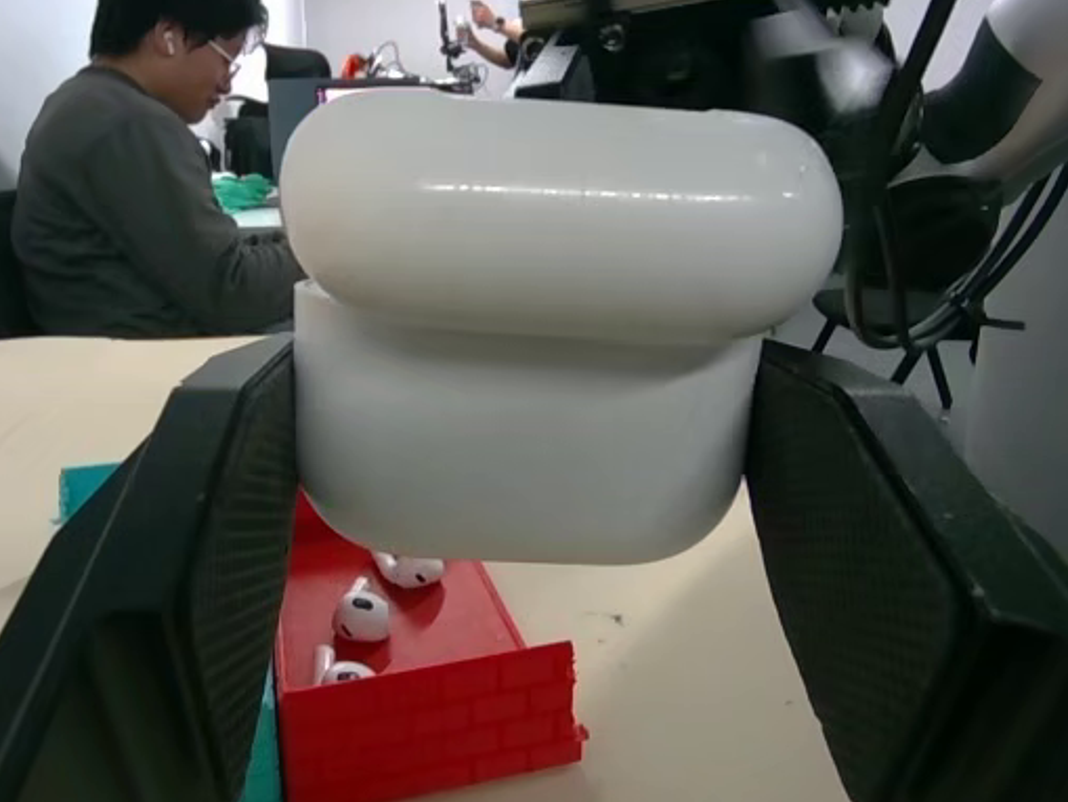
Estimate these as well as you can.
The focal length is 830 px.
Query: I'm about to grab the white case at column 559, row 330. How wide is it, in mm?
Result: 51
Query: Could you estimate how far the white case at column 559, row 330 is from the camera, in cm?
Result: 8.3
